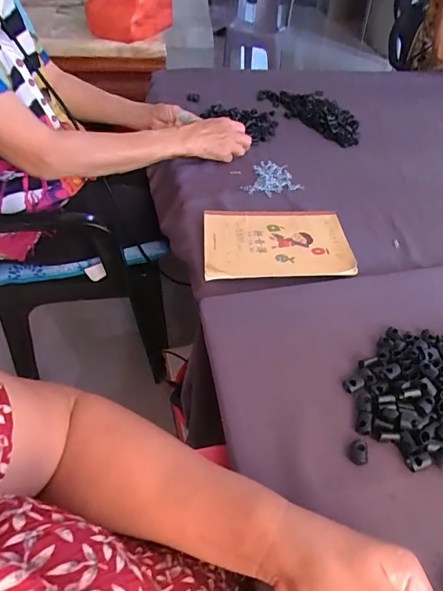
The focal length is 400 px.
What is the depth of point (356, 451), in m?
0.355
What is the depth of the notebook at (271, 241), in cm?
57.9
